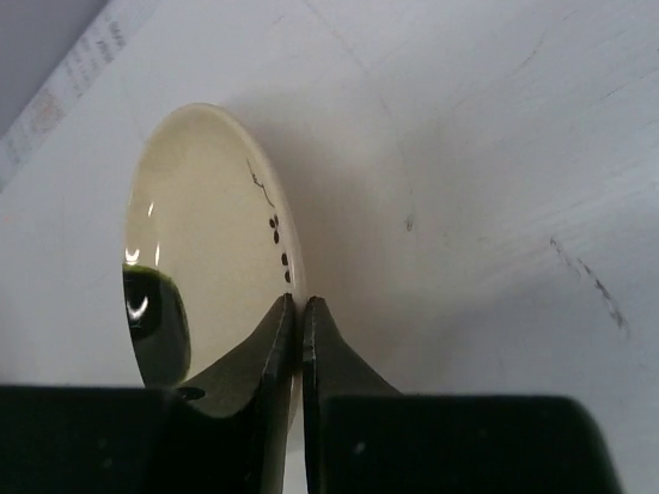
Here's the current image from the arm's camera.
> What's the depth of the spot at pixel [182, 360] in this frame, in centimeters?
Approx. 21.9 centimeters
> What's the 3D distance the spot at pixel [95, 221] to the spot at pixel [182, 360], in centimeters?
Approx. 12.6 centimeters
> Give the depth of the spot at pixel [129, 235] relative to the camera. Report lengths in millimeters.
Approx. 236 millimeters
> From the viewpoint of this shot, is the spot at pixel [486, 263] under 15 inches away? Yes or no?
Yes
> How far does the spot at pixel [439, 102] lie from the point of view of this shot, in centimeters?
Approx. 17.0 centimeters
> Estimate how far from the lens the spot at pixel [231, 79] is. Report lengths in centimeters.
Approx. 22.5 centimeters
